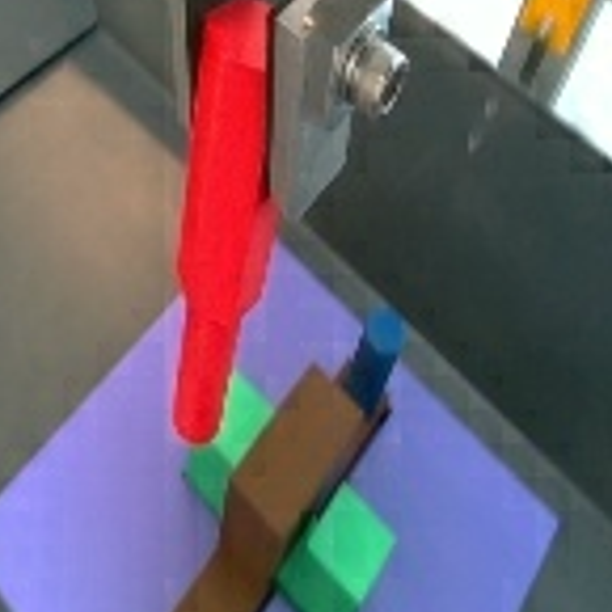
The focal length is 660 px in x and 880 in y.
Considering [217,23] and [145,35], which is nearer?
[217,23]

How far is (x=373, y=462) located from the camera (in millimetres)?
384

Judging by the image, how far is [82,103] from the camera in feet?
1.733

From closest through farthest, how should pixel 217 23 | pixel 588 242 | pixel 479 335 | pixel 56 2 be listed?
pixel 217 23
pixel 588 242
pixel 479 335
pixel 56 2

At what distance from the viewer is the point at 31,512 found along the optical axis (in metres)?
0.333

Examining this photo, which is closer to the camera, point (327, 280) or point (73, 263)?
point (73, 263)

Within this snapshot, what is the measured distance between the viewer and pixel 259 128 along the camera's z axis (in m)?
0.141

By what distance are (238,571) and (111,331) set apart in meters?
0.175

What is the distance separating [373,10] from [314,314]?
1.018 feet

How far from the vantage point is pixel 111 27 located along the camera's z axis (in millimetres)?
561

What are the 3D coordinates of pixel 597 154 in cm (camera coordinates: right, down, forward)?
(16.1, -6.4, 38.6)

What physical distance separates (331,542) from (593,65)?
31.2cm

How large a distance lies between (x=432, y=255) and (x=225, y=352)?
306 millimetres

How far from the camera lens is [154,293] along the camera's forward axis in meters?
0.466

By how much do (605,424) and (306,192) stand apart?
0.360 metres

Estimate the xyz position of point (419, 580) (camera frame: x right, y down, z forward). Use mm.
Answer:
(59, 108, 361)

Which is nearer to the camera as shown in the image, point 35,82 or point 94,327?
point 94,327

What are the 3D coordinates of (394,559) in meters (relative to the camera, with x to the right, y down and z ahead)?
(0.046, 0.101, 0.363)

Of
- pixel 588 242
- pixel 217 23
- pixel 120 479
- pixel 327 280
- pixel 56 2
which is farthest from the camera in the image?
pixel 56 2

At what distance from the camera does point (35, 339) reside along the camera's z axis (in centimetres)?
43.2

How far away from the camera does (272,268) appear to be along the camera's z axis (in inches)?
16.83

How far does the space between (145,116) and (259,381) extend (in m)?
0.234

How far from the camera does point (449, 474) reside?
1.280 feet
